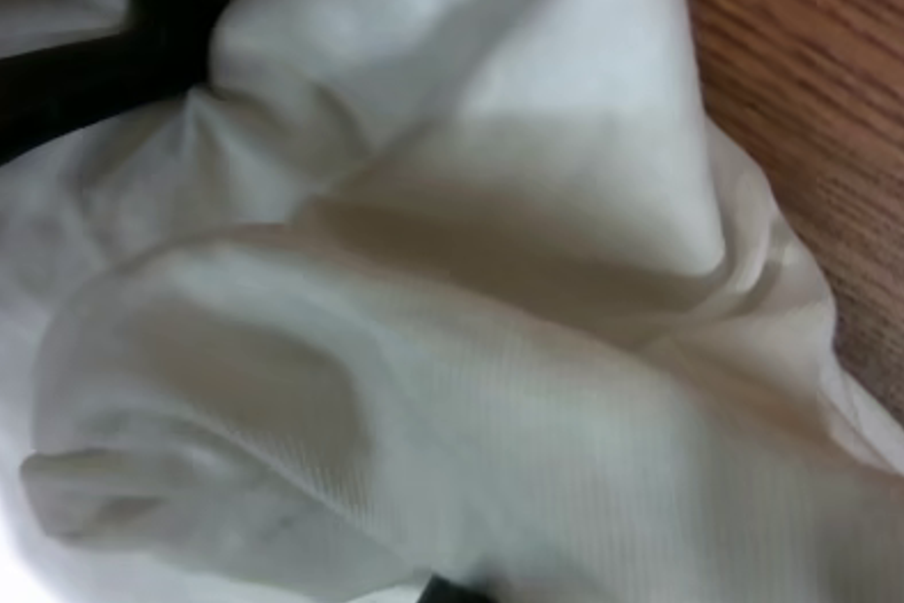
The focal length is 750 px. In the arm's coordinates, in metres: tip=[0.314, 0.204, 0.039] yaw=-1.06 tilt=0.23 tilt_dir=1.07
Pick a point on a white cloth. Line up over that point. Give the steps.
White cloth: at (402, 189)
Where the gripper would land: (549, 411)
Gap right in the picture ≈ -0.019 m
Gap up in the picture ≈ 0.046 m
Picture right, in the arm's axes = (cos(yaw), sin(yaw)) = (cos(-1.06), sin(-1.06)) = (0.489, -0.872)
Picture up, in the arm's axes = (-sin(yaw), cos(yaw)) = (0.872, 0.489)
Move = gap right × picture right + gap up × picture up = -0.019 × (0.489, -0.872) + 0.046 × (0.872, 0.489) = (0.031, 0.039) m
Target = tip + move = (0.314, 0.204) + (0.031, 0.039) = (0.345, 0.243) m
Distance to move = √(0.031² + 0.039²) = 0.050 m
Lined up before the move (within 0.02 m)? 0.050 ≥ 0.02, so no
